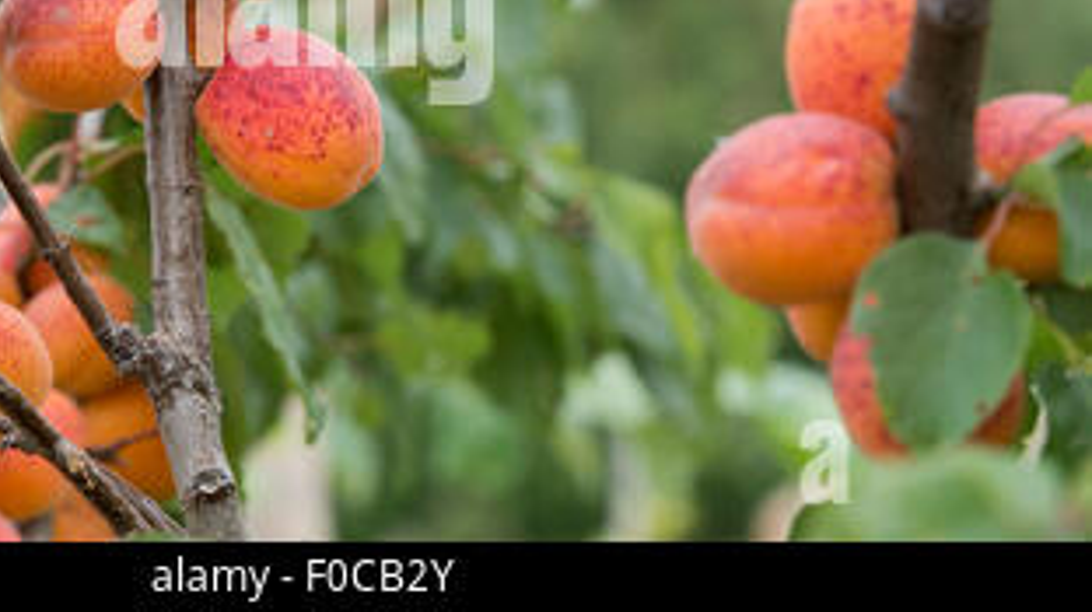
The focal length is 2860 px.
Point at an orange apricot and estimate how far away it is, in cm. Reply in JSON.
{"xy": [792, 208], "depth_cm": 64.2}
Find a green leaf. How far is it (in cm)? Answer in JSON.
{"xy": [939, 337], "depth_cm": 60.0}
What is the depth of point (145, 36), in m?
0.73
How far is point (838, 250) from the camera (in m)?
0.64
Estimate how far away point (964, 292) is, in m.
0.60
